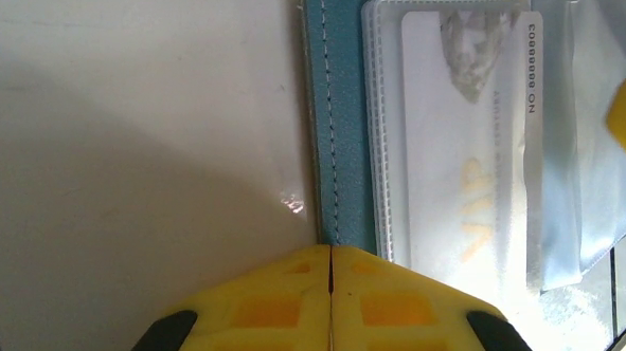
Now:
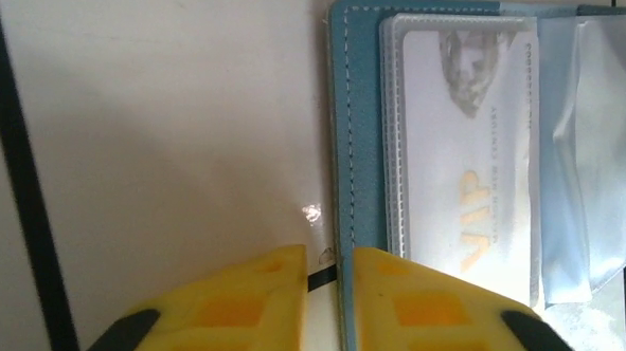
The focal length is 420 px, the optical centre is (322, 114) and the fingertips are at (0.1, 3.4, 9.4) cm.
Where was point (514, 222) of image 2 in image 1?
[513, 210]
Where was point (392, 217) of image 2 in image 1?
[380, 215]
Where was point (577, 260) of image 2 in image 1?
[570, 244]
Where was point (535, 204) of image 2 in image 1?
[536, 190]
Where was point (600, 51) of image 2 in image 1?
[594, 28]
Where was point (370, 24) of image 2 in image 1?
[350, 9]
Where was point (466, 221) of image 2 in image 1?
[468, 211]
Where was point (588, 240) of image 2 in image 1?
[581, 223]
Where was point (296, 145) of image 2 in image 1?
[272, 142]
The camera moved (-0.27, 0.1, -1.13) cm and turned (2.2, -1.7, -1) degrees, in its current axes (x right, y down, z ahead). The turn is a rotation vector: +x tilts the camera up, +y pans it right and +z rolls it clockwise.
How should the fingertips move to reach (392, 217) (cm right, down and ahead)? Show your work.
Match in image 1: (380, 215)
Lens distortion: small
Corrected for the turn = (380, 215) rotated by (-2.2, 1.7, 1) degrees = (391, 234)
Parallax in y = 234 - 217 = 17 px
Pixels from centre = 234 - 114 = 120 px
Depth = (focal length * move down - pixels from centre * move ahead) / parallax = (420 * 0.1 - 120 * (-1.13)) / 17 = (42 - (-135.6)) / 17 = 177.6 / 17 = 10.4 cm
Right of the camera = (x - centre x) * depth / focal length = (392 - 322) * 10.4 / 420 = 1.7 cm
Down from the camera = (y - centre y) * depth / focal length = (217 - 114) * 10.4 / 420 = 2.6 cm
Offset = (right, down, depth) - fingertips = (1.7, 2.6, 10.4) - (0.1, 3.4, 9.4) = (1.6, -0.8, 1.0) cm
Would the fingertips close on that exact spot? maybe
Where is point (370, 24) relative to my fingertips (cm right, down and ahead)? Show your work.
Match in image 1: (350, 9)
Lens distortion: small
Corrected for the turn = (350, 9) rotated by (-2.2, 1.7, 1) degrees = (364, 26)
Parallax in x = 364 - 370 = -6 px, too small to triangulate
Depth ≈ 9.5 cm
Right of the camera = (x - centre x) * depth / focal length = (370 - 322) * 9.5 / 420 = 1.1 cm
Down from the camera = (y - centre y) * depth / focal length = (24 - 114) * 9.5 / 420 = -2.0 cm
Offset = (right, down, depth) - fingertips = (1.1, -2.0, 9.5) - (0.1, 3.4, 9.4) = (1.0, -5.4, 0.1) cm
Would the fingertips close on that exact spot? no
